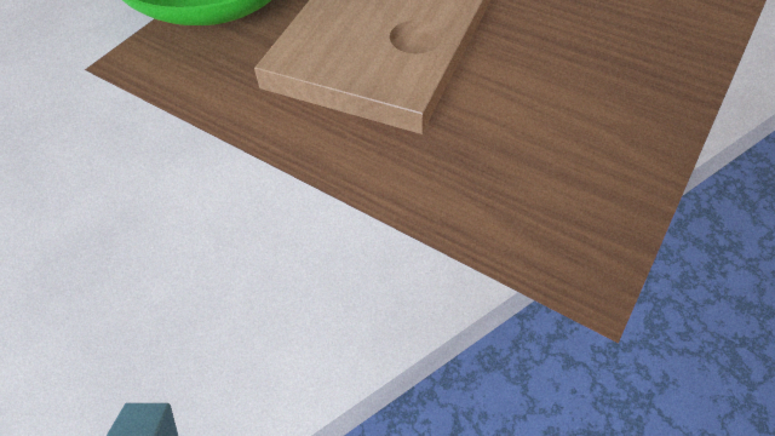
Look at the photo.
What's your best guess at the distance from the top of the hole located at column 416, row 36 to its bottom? 0.8 cm
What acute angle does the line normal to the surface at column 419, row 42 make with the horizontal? 90°
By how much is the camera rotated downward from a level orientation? 55°
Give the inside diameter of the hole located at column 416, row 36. 2.9 cm
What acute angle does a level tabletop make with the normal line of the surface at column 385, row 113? 0°
